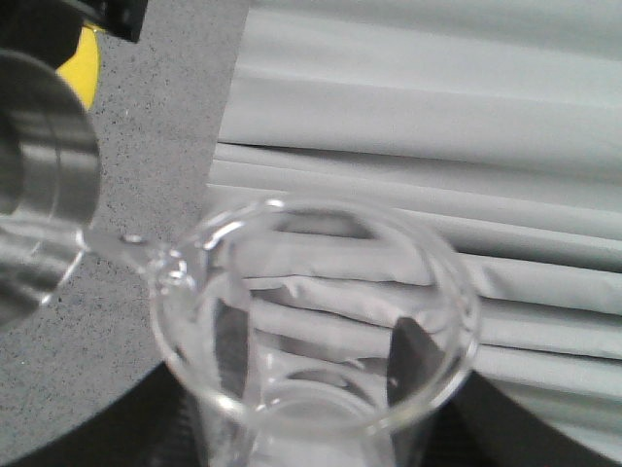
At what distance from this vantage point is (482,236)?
0.53 meters

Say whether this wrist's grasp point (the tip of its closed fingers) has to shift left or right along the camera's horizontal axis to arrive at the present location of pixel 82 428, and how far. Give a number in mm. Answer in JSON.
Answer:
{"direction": "left", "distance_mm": 35}

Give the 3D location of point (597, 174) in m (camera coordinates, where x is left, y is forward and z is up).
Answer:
(-0.333, 0.565, 0.057)

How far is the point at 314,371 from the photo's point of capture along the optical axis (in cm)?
10.5

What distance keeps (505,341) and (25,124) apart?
50.7cm

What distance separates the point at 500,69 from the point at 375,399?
1.977ft

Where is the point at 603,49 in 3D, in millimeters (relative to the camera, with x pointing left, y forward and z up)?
(-365, 607, 220)

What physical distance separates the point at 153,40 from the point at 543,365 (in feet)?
1.62

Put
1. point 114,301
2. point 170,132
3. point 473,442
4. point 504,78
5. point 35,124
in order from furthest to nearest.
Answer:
point 504,78 > point 170,132 > point 114,301 > point 35,124 > point 473,442

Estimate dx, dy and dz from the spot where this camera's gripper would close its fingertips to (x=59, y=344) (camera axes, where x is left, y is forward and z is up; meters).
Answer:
(0.198, 0.255, -0.062)

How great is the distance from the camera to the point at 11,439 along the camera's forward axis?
33.7 cm

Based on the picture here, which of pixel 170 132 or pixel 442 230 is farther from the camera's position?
pixel 442 230

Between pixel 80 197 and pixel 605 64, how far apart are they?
26.81 inches

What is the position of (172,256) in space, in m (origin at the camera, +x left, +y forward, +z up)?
(0.033, 0.112, -0.008)

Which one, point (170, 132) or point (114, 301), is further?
point (170, 132)

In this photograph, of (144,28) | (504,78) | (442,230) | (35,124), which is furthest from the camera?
(504,78)

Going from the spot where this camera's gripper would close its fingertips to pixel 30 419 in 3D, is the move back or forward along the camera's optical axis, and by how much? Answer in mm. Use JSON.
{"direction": "forward", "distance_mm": 237}

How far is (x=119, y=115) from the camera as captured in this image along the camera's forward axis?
0.40 m

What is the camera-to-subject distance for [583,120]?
0.56 metres

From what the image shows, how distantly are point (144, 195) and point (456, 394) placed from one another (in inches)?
16.61

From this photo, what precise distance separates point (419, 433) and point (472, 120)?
52.6 centimetres

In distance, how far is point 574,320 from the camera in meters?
0.52

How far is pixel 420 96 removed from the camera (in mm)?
586

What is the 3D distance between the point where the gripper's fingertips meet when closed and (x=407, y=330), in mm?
25

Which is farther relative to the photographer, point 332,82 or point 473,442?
point 332,82

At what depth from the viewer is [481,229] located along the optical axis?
1.749ft

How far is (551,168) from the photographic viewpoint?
1.858 feet
